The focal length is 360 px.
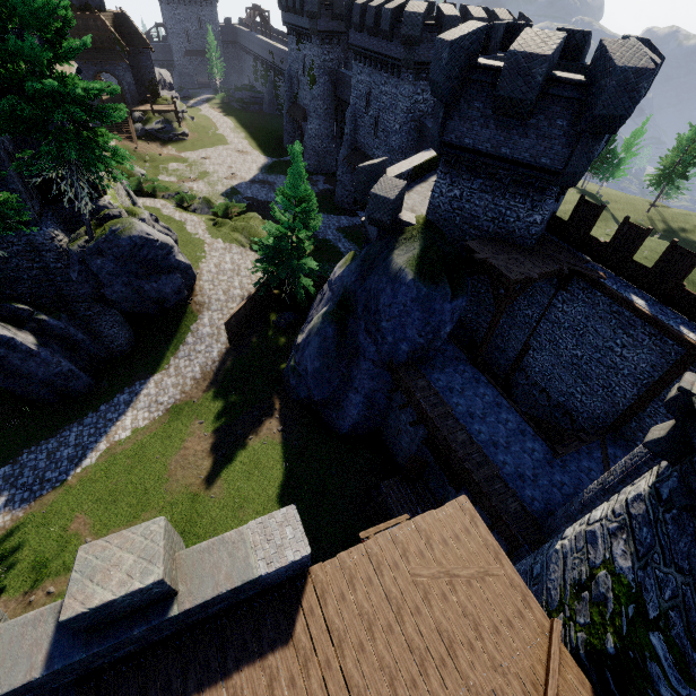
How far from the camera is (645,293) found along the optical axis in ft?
46.0

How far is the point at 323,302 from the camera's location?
22102mm

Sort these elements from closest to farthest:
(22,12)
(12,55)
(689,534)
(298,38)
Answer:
(689,534), (22,12), (12,55), (298,38)

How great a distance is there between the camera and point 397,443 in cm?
1926

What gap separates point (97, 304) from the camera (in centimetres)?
2196

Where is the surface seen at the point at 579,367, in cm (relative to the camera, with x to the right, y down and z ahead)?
(1036, 90, 1627)

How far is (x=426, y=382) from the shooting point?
1658cm

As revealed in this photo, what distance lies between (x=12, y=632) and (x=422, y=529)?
7.38 m

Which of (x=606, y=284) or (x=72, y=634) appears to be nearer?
(x=72, y=634)

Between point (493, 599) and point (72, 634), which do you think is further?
point (493, 599)

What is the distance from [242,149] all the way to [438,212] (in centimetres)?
4576

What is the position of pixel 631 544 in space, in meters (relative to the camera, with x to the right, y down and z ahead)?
(5.12, 3.55, 6.51)

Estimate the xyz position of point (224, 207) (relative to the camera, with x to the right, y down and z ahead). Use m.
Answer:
(-11.52, -13.05, 33.77)

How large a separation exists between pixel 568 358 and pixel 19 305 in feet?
89.2

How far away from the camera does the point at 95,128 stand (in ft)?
54.8

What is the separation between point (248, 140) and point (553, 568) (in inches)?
2478

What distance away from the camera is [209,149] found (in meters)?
51.2

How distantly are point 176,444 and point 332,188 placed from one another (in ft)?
122

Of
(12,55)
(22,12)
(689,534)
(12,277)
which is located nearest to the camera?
(689,534)

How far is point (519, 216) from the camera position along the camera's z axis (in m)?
15.3

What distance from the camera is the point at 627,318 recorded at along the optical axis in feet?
45.7

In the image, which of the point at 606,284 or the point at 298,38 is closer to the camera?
the point at 606,284

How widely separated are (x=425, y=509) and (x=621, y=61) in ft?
59.0
